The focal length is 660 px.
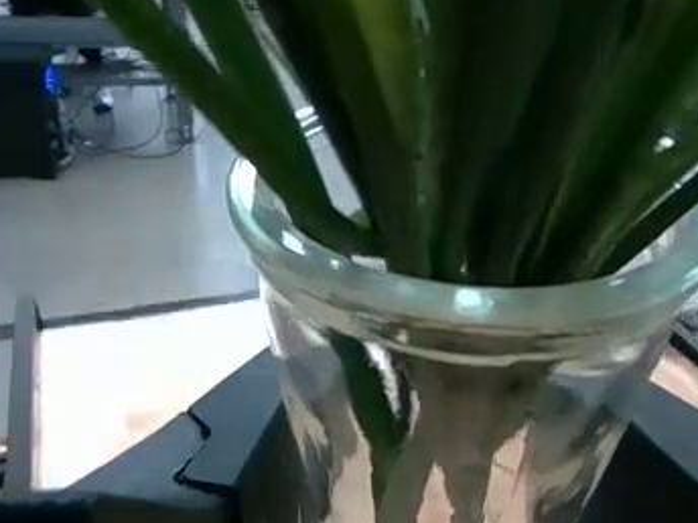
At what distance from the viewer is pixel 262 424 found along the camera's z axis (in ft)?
0.240

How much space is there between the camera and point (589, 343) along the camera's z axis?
5.9cm

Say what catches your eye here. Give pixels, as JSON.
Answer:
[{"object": "clear glass vase", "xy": [475, 412]}]

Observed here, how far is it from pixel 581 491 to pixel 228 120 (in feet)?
0.187

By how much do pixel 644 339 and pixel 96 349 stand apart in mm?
408

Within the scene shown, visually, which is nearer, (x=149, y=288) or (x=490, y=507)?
(x=490, y=507)

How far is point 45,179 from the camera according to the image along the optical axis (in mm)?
2760

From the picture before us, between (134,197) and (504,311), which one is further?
(134,197)

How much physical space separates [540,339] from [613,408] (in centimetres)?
1.6

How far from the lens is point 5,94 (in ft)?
8.454

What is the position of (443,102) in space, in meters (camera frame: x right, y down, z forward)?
(0.008, -0.014, 0.058)

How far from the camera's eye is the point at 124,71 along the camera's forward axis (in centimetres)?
311.3

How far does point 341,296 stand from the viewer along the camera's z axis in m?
0.061

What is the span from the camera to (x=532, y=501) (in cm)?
7.3

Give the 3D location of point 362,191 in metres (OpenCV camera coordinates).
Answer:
(0.001, -0.007, 0.065)

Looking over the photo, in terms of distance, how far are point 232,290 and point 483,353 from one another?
7.153ft

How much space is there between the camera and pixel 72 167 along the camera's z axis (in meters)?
2.866
